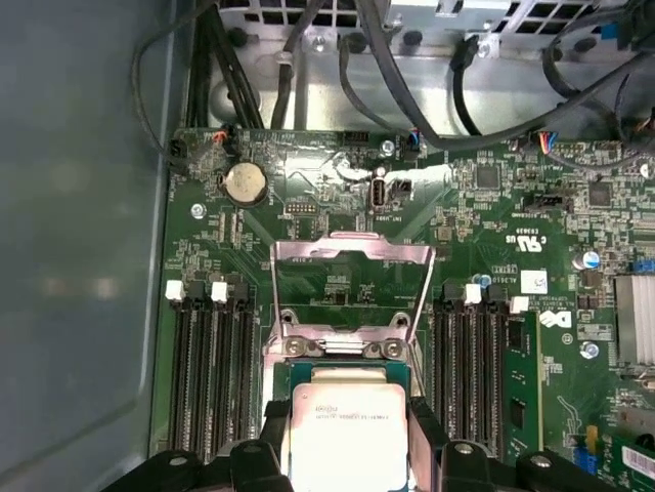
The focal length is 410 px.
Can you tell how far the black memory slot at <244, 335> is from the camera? 19.4 centimeters
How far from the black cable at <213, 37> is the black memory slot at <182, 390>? 18.5 centimeters
